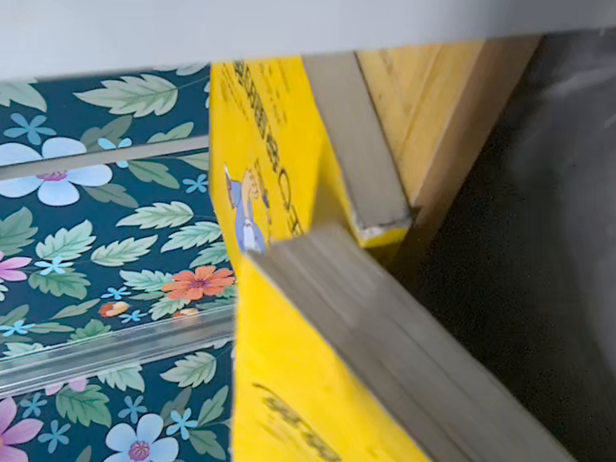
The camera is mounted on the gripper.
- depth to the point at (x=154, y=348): 84.7 centimetres
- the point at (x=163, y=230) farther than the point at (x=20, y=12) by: 59.6 centimetres
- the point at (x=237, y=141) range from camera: 25.5 centimetres
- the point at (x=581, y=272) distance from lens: 12.1 centimetres
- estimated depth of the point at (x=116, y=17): 6.0 centimetres
